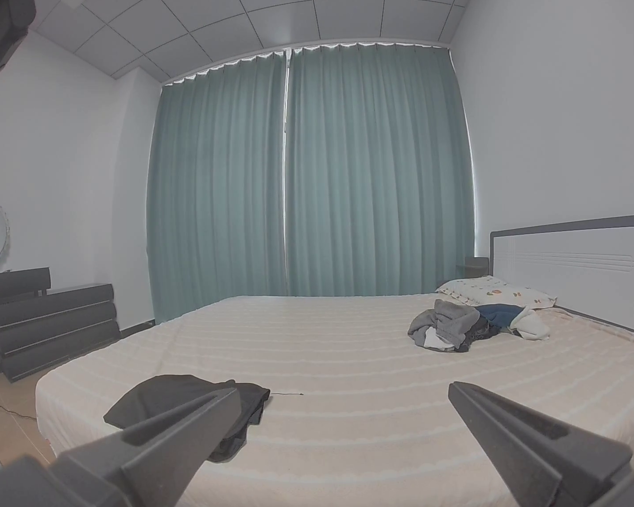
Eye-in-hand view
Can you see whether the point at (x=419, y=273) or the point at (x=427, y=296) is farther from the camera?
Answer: Farther: the point at (x=419, y=273)
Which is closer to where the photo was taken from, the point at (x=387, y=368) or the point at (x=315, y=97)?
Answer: The point at (x=387, y=368) sits closer.
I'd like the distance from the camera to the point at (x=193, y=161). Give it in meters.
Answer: It's about 2.21 m away.
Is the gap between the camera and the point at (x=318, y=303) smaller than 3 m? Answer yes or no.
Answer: yes
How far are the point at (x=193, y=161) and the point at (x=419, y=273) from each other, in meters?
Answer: Estimated: 2.48 m.
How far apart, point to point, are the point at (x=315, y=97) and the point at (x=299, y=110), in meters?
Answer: About 0.20 m.
